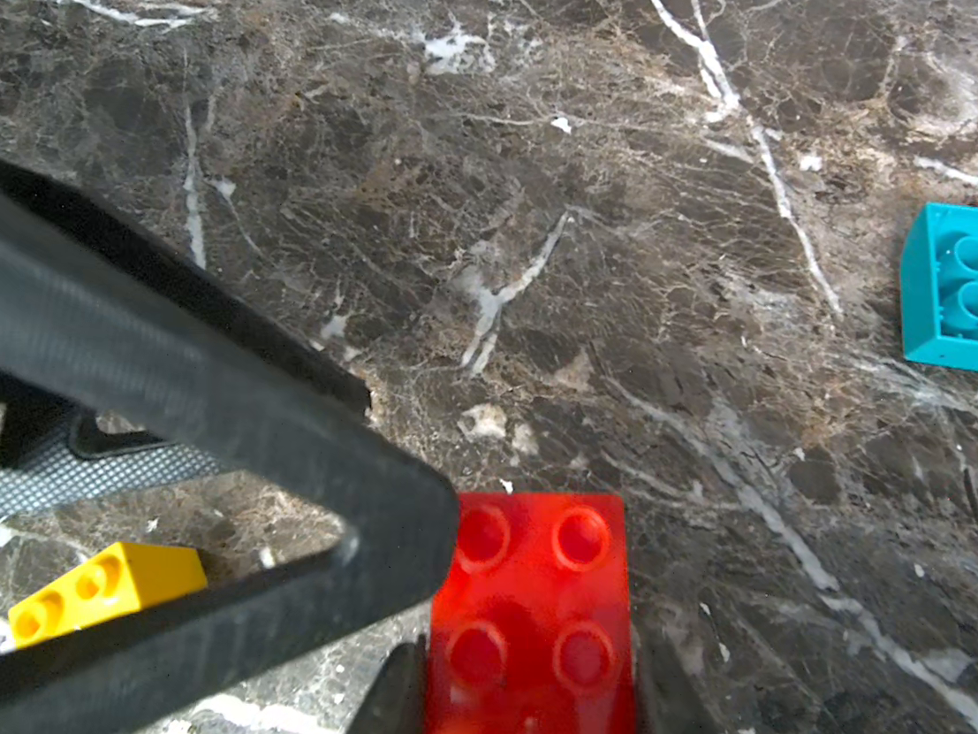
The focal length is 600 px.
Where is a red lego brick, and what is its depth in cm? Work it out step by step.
Pixel: (531, 653)
Edge pixels: (428, 670), (632, 670)
Size in pixels = 632 - 428 = 204 px
True size ≈ 2.9 cm
Depth = focal length * true size / size in pixels = 600 * 2.9 / 204 = 8.5 cm
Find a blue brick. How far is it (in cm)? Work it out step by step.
Pixel: (966, 270)
Edge pixels: (967, 207), (974, 370)
Size in pixels = sqrt((974 - 967)^2 + (370 - 207)^2) = 163 px
True size ≈ 5.2 cm
Depth = focal length * true size / size in pixels = 600 * 5.2 / 163 = 19.1 cm
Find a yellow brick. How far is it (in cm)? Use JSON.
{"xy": [136, 576], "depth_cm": 16.1}
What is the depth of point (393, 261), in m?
0.231
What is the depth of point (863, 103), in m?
0.247
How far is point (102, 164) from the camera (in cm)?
25.3
